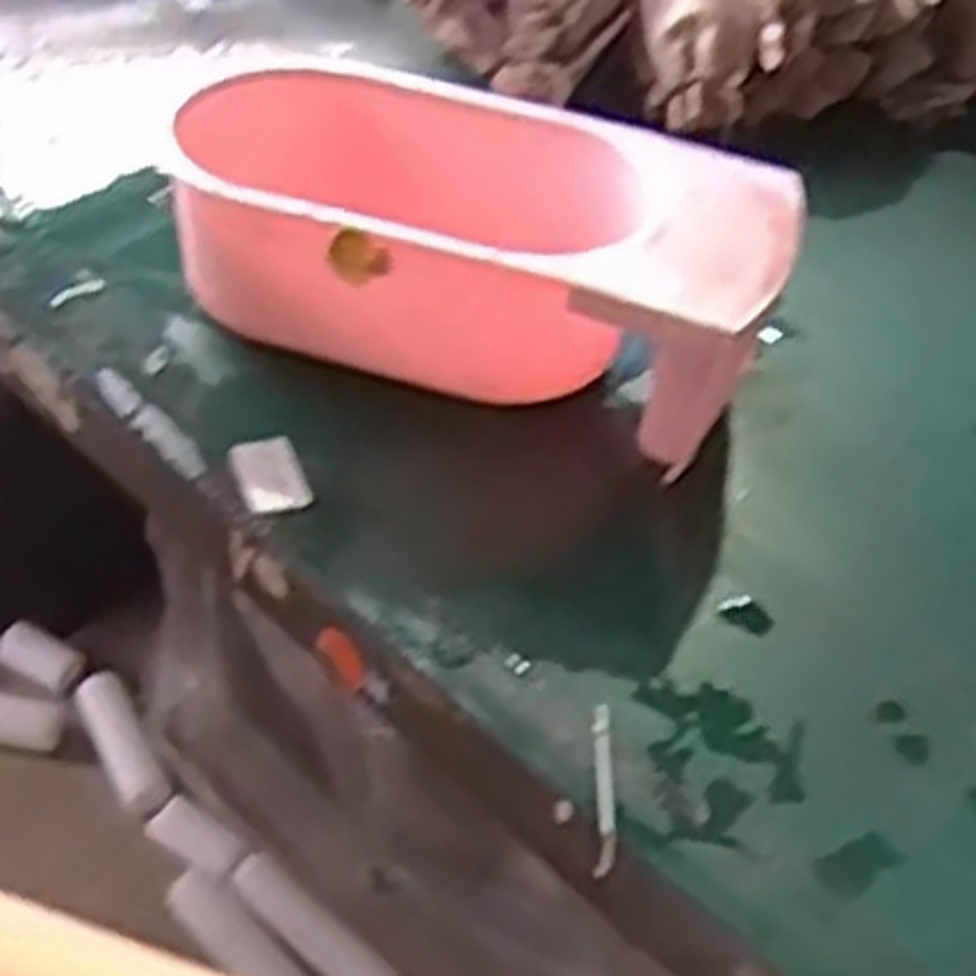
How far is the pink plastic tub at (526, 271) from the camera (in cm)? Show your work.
Endpoints: (170, 130), (758, 332)
Real span ~ 29.6 cm
Span in the image = sqrt((758 - 170)**2 + (332 - 130)**2) = 622 px
Focal length ~ 1490 px
Distance = focal length * real span / span in the image = 1490 * 29.6 / 622 = 70.9 cm
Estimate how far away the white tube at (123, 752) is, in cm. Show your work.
Endpoints: (88, 675), (155, 812)
Real span ~ 14.2 cm
Span in the image = sqrt((155 - 88)**2 + (812 - 675)**2) = 153 px
Distance = focal length * real span / span in the image = 1490 * 14.2 / 153 = 138.3 cm
